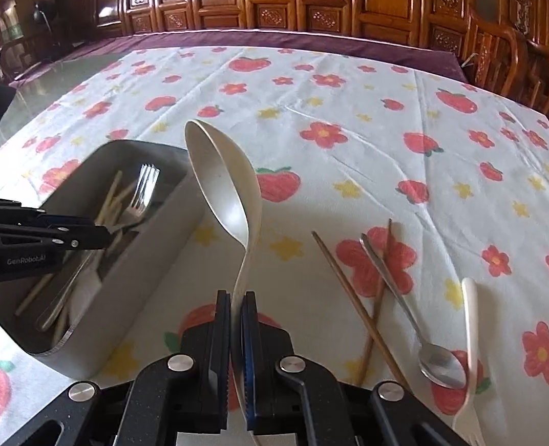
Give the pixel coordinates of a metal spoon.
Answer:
(437, 357)

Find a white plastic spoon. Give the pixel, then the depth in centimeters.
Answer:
(225, 186), 14.7 centimeters

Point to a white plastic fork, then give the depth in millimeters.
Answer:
(470, 339), 194 millimeters

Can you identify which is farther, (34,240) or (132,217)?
(132,217)

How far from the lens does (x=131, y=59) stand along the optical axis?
0.645 meters

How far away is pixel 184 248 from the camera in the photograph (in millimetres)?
262

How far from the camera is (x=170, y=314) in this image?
0.722 feet

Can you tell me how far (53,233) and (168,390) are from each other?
0.477 feet

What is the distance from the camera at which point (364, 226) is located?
0.273 meters

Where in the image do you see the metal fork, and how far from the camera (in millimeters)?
(141,190), 264 millimeters

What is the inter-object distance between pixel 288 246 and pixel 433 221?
14.3cm

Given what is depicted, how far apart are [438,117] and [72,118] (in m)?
0.602

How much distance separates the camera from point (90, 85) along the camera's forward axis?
1.825 feet

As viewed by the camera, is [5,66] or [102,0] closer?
[5,66]

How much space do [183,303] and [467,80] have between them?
3.337 ft

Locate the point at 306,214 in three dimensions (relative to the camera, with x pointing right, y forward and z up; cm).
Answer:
(2.9, 28.4, 0.8)

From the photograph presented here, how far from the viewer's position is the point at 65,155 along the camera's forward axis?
37.3cm

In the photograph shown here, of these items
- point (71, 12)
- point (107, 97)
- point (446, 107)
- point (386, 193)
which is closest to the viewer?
point (386, 193)

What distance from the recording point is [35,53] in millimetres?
1196

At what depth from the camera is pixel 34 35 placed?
3.800 feet

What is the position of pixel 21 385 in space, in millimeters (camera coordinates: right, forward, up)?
(-197, 166, -133)

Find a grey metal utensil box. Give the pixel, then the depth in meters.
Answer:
[155,268], 0.226 meters
